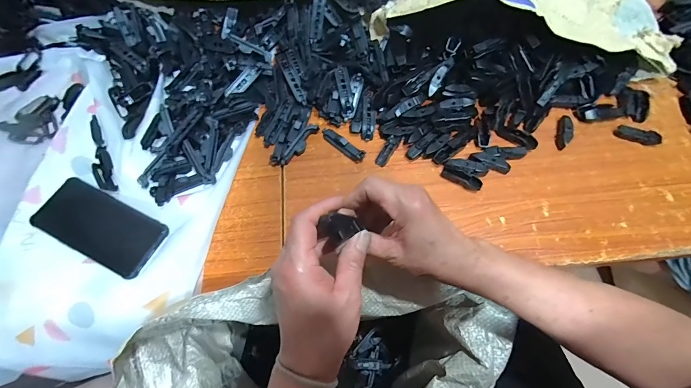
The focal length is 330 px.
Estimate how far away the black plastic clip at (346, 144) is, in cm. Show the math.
Edges: (322, 131), (363, 159)
Actual size parallel to the image plane ≈ 7.1 cm
Size in the image = sqrt((363 - 322)^2 + (159 - 131)^2) = 50 px
Distance = focal length * actual size / size in the image = 330 * 7.1 / 50 = 46.9 cm
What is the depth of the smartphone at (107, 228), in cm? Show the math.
Edges: (50, 197), (152, 255)
Actual size parallel to the image plane ≈ 15.0 cm
Size in the image = sqrt((152 - 50)^2 + (255 - 197)^2) = 117 px
Distance = focal length * actual size / size in the image = 330 * 15.0 / 117 = 42.3 cm
